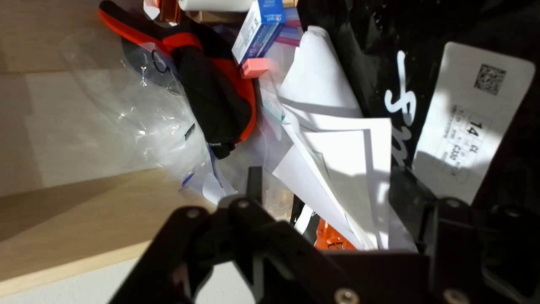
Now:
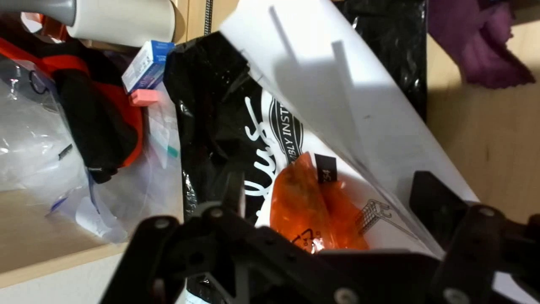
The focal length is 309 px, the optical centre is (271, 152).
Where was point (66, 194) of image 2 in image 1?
[193, 170]
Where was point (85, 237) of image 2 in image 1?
[211, 210]
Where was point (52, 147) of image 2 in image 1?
[179, 129]
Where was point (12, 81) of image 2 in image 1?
[142, 69]
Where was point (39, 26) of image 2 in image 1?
[158, 11]
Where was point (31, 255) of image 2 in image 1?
hidden
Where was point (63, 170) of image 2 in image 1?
[189, 148]
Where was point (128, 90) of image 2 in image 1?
[239, 62]
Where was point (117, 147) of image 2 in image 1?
[233, 121]
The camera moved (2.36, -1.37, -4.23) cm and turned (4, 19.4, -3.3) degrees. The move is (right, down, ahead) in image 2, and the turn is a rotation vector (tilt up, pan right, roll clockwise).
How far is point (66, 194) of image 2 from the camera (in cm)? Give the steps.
Same point in image 1: (193, 170)
Lens distortion: small
Without the rotation = (193, 170) rotated by (-4, -19.4, 3.3) degrees = (63, 188)
Disparity in y = 188 - 194 = -6 px, too small to triangulate
Depth ≈ 46.2 cm
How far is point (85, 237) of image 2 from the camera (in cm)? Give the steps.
Same point in image 1: (211, 210)
Lens distortion: small
Without the rotation = (211, 210) rotated by (-4, -19.4, 3.3) degrees = (83, 235)
Disparity in x = 83 - 85 = -2 px, too small to triangulate
Depth ≈ 41.9 cm
